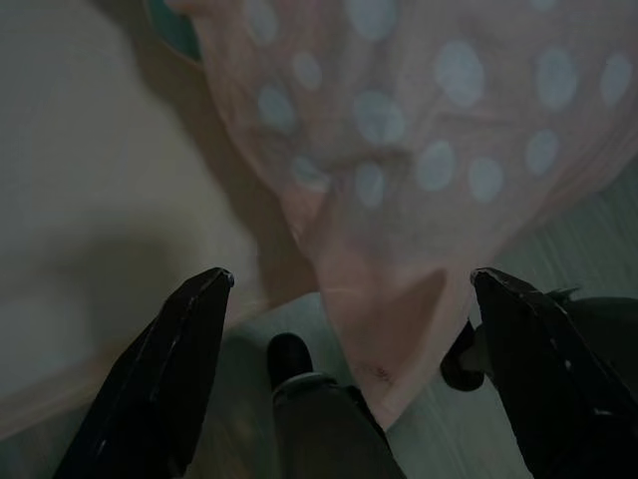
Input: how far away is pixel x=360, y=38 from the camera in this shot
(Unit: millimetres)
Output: About 104 mm.
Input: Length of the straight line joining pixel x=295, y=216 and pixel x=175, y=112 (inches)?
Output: About 4.9 in.
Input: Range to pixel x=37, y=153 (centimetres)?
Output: About 21.1 cm.
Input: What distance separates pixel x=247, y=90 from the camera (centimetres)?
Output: About 11.9 cm.
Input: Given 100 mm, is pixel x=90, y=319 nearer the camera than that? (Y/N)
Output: N.
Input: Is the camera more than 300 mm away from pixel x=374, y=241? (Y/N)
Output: N.
